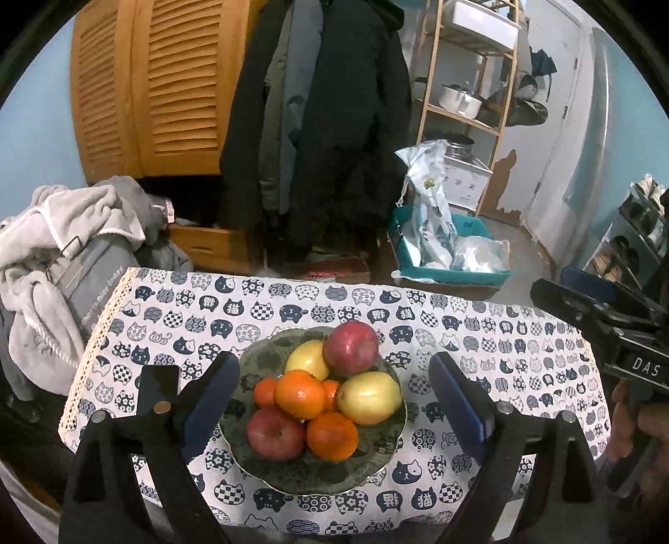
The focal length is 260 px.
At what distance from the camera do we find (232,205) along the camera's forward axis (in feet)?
2.037

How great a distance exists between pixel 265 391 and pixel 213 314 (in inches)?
7.42

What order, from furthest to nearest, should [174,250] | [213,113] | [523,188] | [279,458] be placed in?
[523,188] → [174,250] → [213,113] → [279,458]

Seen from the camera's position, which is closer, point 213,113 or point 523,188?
point 213,113

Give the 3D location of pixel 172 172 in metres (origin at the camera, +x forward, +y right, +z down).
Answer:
(0.636, -0.500, -0.345)

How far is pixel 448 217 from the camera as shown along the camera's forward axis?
728 millimetres

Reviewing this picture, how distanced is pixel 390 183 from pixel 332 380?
1.615ft

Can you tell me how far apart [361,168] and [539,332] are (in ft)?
2.006

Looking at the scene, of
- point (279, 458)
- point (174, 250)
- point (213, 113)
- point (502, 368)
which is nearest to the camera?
point (279, 458)

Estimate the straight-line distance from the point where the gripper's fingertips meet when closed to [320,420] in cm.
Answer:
19.1

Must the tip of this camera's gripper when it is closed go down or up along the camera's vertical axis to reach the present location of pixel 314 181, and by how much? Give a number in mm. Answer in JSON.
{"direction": "up", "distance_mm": 258}

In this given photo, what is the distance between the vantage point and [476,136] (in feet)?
2.847

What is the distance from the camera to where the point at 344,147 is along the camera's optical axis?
19.48 inches

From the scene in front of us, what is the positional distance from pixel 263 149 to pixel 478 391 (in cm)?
60.2

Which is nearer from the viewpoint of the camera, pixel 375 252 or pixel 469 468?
pixel 469 468

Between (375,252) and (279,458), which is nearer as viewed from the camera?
(279,458)

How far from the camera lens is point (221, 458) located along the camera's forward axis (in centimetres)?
25.8

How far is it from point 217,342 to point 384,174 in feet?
1.743

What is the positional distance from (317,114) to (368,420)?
54.8cm

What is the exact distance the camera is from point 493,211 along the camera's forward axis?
1.628m

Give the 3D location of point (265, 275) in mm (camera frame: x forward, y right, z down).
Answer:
(967, -258, -27)

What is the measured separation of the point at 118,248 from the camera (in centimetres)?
40.4

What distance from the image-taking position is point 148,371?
318 millimetres

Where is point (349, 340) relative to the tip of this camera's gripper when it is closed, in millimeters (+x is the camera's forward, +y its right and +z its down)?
(175, 21, 35)

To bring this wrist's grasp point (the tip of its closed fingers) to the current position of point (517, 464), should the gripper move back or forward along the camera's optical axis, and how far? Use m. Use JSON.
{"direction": "back", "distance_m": 0.088}

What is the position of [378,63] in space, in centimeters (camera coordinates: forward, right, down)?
(43.1, 10.6, -51.1)

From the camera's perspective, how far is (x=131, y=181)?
1.881ft
